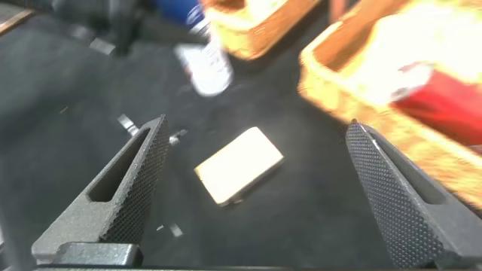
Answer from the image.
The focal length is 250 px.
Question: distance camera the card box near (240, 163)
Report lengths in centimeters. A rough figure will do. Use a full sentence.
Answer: The distance from the camera to the card box near (240, 163) is 32 cm.

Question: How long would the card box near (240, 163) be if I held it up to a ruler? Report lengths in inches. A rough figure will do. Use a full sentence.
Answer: Taking its longest dimension, the card box near (240, 163) measures about 4 in.

